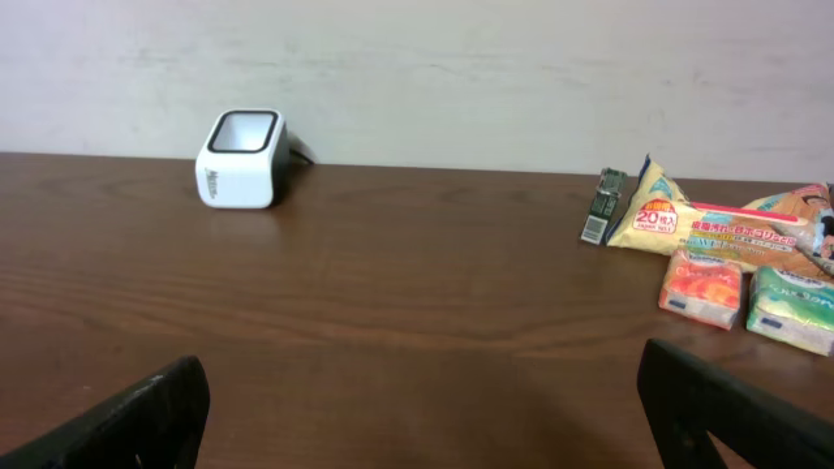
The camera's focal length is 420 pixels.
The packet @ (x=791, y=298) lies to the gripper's right.
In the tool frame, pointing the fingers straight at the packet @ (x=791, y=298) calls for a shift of 0.30 m right and 0.11 m down.
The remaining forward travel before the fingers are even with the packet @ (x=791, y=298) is 0.21 m.
